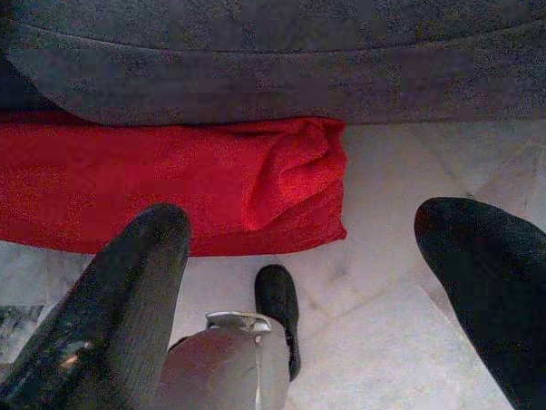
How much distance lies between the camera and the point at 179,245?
9.2cm

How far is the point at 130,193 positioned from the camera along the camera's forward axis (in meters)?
0.380

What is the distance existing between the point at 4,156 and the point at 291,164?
0.971 ft

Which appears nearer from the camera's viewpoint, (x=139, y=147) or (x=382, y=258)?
(x=139, y=147)

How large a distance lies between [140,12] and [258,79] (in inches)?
3.64

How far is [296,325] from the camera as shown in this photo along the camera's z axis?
23.94 inches

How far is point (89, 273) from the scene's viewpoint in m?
0.067

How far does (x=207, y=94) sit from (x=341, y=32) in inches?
4.61

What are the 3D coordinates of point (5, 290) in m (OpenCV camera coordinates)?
(-0.523, 0.168, 0.711)

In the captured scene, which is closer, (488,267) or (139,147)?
(488,267)

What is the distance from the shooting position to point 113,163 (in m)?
0.364

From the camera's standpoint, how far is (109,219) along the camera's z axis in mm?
423

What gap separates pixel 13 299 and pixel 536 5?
88.0 cm

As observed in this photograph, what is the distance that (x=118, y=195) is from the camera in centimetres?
38.5

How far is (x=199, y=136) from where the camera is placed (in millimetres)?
349

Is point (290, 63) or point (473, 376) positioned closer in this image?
point (290, 63)

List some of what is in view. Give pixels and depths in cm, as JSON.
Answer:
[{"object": "red pillow", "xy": [152, 181], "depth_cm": 36.7}, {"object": "floor", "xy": [406, 336], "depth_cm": 59.8}]

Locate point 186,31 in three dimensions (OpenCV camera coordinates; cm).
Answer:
(-5.8, -11.6, 24.3)
